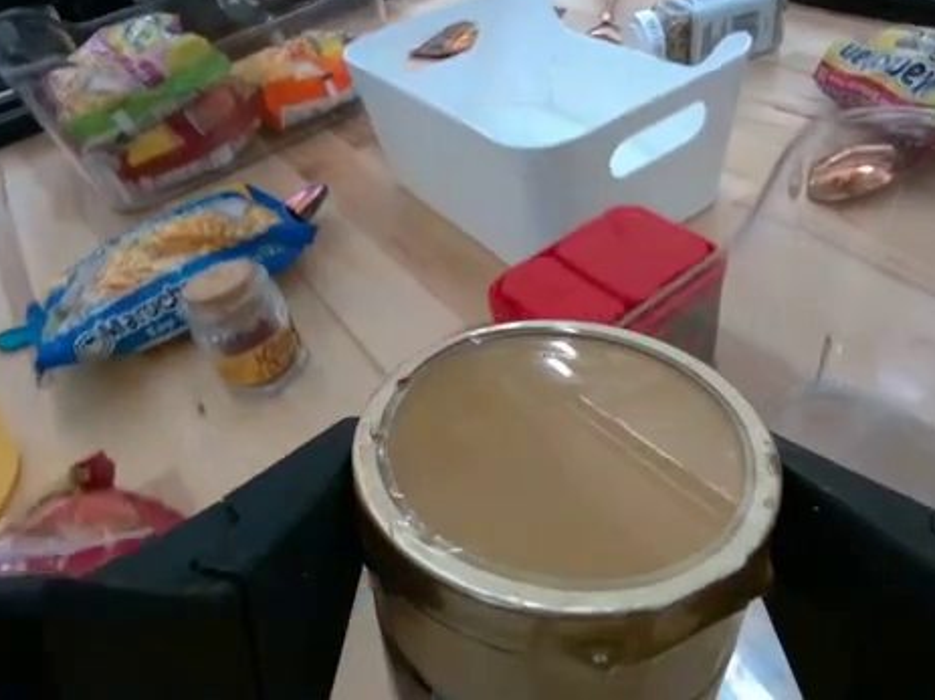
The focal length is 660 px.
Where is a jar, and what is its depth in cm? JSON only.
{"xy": [560, 503], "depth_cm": 8.6}
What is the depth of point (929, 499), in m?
0.22
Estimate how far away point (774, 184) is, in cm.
35.9
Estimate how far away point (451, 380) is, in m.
0.10
